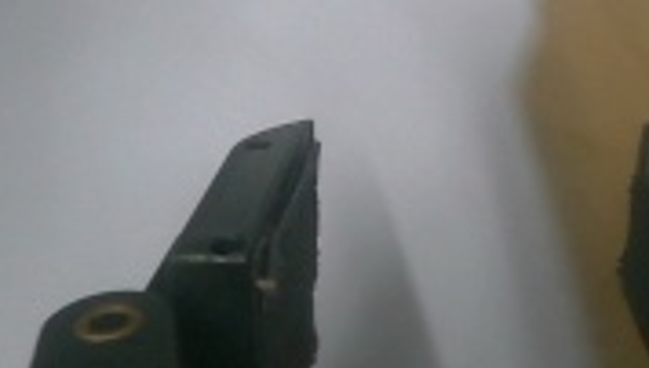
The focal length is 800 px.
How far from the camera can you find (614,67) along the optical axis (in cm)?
12.5

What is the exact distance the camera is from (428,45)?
14.1 cm

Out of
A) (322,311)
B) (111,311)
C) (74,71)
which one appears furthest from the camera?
(74,71)

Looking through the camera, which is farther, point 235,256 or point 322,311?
point 322,311

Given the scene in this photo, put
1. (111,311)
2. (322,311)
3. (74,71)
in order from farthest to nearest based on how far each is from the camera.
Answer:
(74,71), (322,311), (111,311)

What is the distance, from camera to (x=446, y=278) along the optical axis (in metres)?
0.12

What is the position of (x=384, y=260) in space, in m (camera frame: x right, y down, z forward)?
(0.010, 0.012, 0.123)

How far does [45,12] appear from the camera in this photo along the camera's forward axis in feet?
0.48

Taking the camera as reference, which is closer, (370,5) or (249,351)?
(249,351)

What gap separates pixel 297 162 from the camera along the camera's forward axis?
95 mm

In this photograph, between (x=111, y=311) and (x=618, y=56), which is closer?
(x=111, y=311)

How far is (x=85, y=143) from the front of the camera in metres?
0.13

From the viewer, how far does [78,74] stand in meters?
0.14

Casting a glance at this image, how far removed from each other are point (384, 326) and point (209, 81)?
5.2 centimetres

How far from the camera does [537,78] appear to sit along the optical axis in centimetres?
13.6

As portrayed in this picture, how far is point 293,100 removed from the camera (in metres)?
0.14

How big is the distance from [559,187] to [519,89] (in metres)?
0.02

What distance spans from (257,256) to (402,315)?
0.05 metres

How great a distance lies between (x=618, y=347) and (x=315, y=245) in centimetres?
4.4

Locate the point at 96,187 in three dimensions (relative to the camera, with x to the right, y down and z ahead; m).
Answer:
(-0.036, 0.000, 0.130)

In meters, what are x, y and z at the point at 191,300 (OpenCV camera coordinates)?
(-0.012, 0.010, 0.074)

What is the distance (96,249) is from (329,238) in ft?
0.12

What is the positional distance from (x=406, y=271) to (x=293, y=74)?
0.04 m
